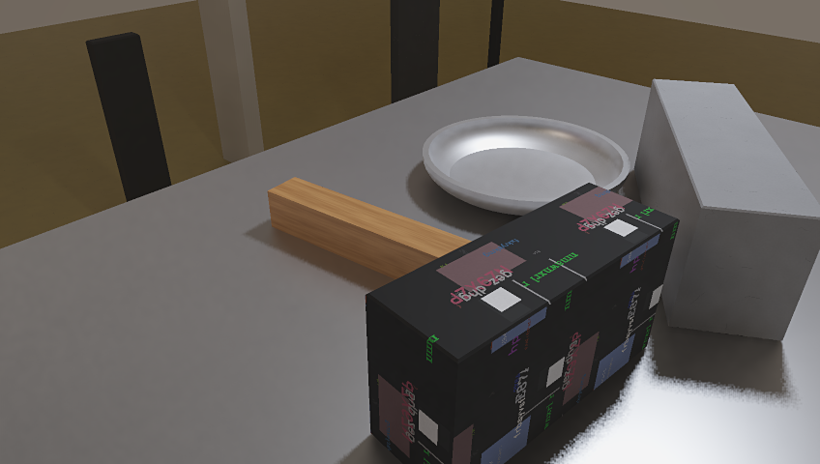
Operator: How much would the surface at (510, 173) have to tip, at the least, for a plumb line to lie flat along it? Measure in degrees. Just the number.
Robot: 90
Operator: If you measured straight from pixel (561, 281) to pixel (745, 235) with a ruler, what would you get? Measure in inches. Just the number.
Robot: 4
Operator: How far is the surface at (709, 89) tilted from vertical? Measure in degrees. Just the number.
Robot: 90
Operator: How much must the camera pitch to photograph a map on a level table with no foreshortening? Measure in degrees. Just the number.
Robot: 59
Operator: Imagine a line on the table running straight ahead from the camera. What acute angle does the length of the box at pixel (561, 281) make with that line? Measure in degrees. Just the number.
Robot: 48
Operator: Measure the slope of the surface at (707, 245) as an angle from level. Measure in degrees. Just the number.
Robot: 90
